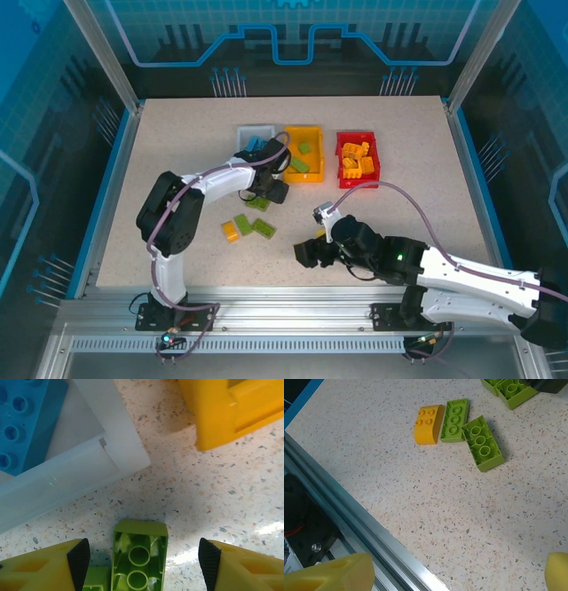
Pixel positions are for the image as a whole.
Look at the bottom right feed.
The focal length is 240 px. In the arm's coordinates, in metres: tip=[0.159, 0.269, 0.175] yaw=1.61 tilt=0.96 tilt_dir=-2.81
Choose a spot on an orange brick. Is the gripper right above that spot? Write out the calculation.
Orange brick: pixel (428, 424)
Spot straight below the gripper: (523, 578)
Offset right in the picture ≈ -0.099 m
Offset up in the picture ≈ 0.198 m
Picture right, in the arm's axes = (cos(yaw), sin(yaw)) = (cos(1.61), sin(1.61)) = (-0.039, 0.999)
Picture up, in the arm's axes = (-sin(yaw), cos(yaw)) = (-0.999, -0.039)
Move = offset right * picture right + offset up * picture up = -0.099 * (-0.039, 0.999) + 0.198 * (-0.999, -0.039) = (-0.194, -0.107) m
Target = tip + move = (0.159, 0.269) + (-0.194, -0.107) = (-0.035, 0.162) m
Length of the move = sqrt((-0.194)^2 + (-0.107)^2) = 0.222 m
Lined up (within 0.02 m)? 0.222 >= 0.02, so no
